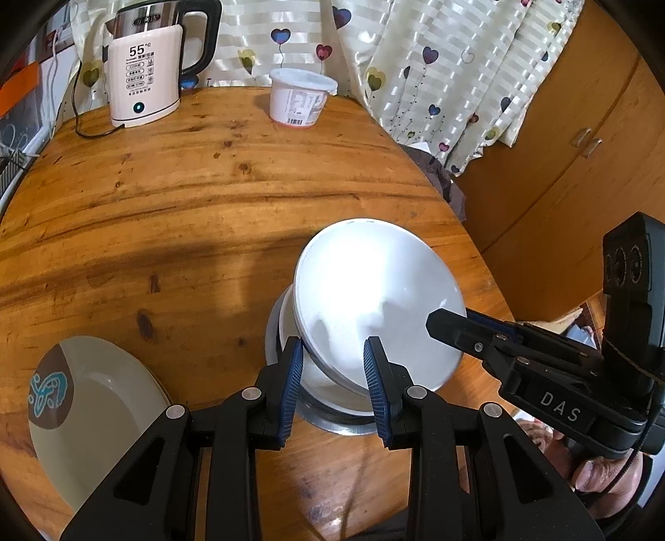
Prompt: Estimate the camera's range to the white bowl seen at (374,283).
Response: roughly 0.178 m

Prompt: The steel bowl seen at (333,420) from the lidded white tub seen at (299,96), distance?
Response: roughly 0.421 m

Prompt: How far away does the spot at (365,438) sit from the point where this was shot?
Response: roughly 0.179 m

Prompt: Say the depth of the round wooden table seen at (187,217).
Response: roughly 0.232 m

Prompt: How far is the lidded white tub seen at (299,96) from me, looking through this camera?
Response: roughly 0.325 m

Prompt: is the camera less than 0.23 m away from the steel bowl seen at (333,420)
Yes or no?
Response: yes

